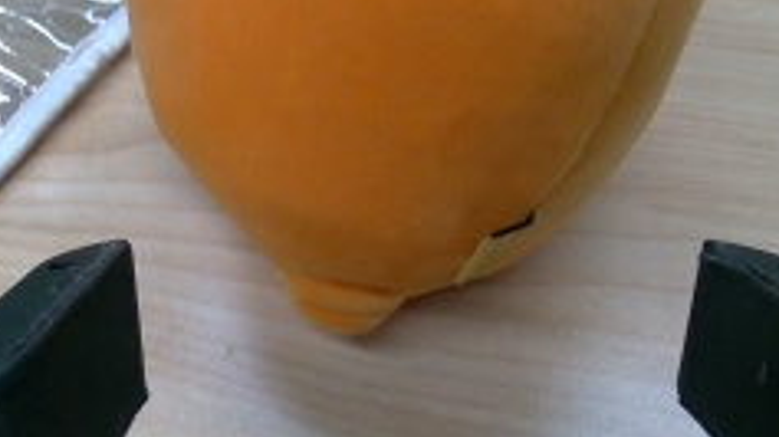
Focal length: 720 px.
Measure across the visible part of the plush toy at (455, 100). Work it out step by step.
Real span ≈ 9.3 cm
Endpoints: (149, 100), (659, 100)
Span in the image = 659 − 149 = 510 px
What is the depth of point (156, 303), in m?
0.18
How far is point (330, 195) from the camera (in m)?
0.12
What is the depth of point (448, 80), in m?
0.10
